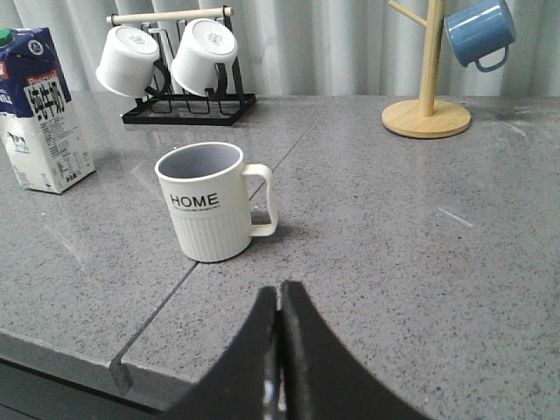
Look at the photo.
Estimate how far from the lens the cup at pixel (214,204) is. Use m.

The range from the camera to the cup at pixel (214,204) is 0.37 metres.

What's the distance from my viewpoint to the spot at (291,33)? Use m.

The estimated depth of the spot at (291,33) from the camera is 0.77 metres.

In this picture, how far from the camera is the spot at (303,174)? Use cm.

The camera sees the spot at (303,174) at a depth of 55 centimetres.

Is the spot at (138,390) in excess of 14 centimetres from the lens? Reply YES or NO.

YES.

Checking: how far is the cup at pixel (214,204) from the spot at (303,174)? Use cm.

The spot at (303,174) lies at a distance from the cup at pixel (214,204) of about 20 centimetres.

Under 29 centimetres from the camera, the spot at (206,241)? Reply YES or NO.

NO.

